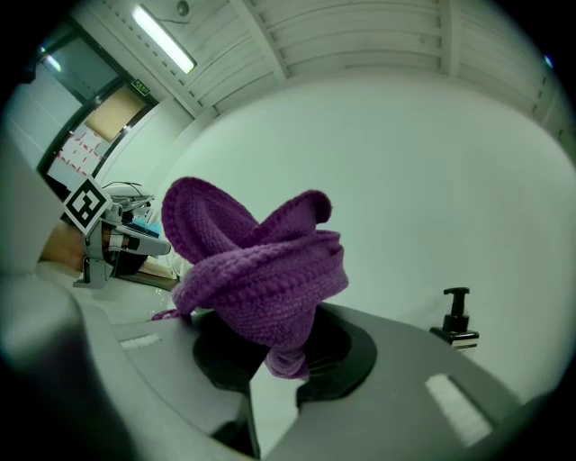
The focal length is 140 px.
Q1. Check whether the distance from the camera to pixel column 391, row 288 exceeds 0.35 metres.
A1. no

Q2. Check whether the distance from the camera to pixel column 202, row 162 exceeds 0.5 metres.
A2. yes

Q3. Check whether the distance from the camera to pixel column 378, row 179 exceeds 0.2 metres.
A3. yes

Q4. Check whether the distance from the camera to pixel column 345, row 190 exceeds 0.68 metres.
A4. no

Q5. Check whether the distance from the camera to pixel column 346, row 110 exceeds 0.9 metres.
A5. no

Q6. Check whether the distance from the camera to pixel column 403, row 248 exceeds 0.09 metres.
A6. yes

